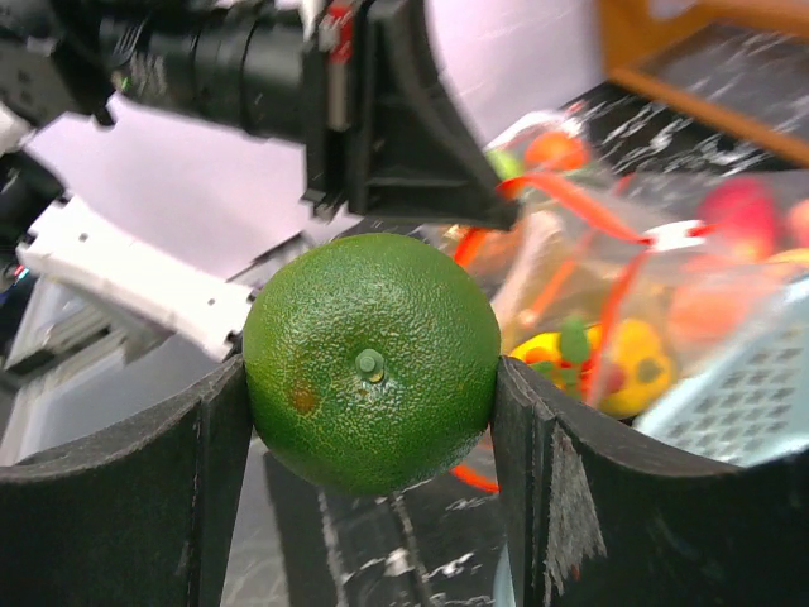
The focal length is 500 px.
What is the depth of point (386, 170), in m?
0.241
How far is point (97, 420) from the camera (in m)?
0.733
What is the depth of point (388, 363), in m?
0.118
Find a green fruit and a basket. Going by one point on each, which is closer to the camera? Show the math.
Green fruit: at (372, 340), depth ~ 11.8 cm
Basket: at (740, 414), depth ~ 31.6 cm
Compare the depths: 11.8 < 31.6
Answer: green fruit
